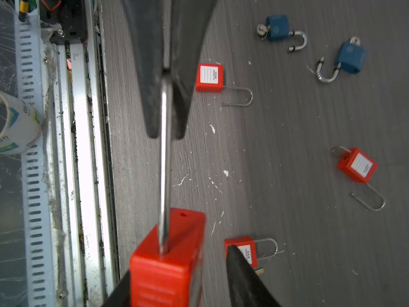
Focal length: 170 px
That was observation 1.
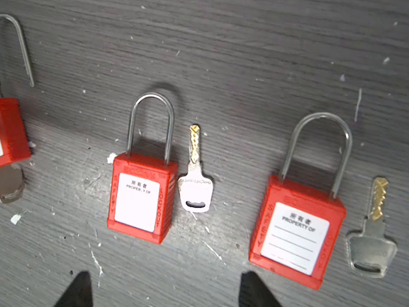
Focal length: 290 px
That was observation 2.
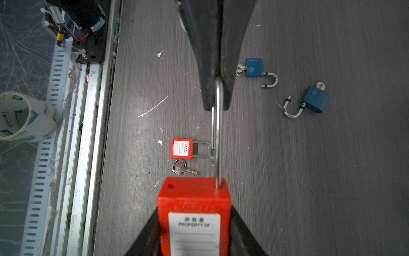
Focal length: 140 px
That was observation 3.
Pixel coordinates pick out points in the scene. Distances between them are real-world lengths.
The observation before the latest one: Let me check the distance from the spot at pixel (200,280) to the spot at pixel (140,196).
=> 70 millimetres
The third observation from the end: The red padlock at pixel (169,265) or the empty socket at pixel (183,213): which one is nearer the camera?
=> the red padlock
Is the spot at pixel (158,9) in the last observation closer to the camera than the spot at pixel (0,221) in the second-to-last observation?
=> no
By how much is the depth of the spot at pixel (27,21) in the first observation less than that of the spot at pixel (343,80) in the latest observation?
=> 51 millimetres
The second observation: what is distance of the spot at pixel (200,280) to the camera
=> 208 millimetres
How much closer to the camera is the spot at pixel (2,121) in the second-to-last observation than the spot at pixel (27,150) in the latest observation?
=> 106 millimetres
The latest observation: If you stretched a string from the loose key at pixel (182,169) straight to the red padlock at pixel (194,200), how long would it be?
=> 227 millimetres
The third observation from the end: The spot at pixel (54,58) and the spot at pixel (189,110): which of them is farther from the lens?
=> the spot at pixel (54,58)
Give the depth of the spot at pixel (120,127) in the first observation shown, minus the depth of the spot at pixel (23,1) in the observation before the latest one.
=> 92 millimetres
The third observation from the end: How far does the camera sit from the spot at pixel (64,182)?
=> 261 millimetres
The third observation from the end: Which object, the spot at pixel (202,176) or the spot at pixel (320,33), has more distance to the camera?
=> the spot at pixel (320,33)
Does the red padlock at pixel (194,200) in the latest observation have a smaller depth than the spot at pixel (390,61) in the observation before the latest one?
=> yes
